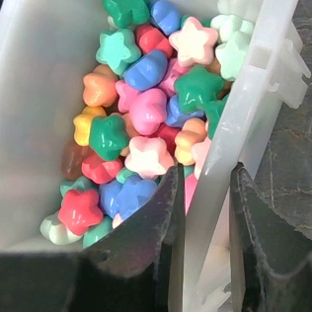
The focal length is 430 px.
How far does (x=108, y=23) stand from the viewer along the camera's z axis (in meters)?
0.224

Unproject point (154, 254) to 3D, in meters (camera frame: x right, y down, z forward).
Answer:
(0.000, 0.017, 0.078)

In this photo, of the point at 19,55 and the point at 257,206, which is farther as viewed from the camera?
the point at 19,55

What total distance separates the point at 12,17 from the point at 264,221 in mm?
143

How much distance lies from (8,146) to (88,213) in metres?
0.053

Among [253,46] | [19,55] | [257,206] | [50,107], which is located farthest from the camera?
[50,107]

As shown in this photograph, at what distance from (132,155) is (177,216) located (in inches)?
4.59

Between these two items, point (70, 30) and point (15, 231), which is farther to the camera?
point (15, 231)

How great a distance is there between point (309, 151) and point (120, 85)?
0.101 metres

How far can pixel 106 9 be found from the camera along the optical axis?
0.214m

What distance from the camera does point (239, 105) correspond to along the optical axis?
0.456 ft

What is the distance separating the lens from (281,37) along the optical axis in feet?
0.441

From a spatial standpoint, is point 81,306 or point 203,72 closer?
point 81,306

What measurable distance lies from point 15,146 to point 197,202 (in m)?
0.105

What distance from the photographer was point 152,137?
0.217 metres

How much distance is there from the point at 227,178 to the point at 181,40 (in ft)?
0.296

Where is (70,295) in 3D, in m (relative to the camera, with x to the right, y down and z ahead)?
(-0.006, 0.011, 0.035)

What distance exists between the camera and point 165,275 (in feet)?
0.226

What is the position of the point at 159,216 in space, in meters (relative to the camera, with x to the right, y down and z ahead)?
(0.001, 0.014, 0.099)

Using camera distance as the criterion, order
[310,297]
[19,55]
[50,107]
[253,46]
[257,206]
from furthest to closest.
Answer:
1. [50,107]
2. [19,55]
3. [253,46]
4. [257,206]
5. [310,297]

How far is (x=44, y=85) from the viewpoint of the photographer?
20.9 centimetres

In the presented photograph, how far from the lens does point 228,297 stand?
0.214 m

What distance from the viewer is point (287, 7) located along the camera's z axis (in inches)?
5.27
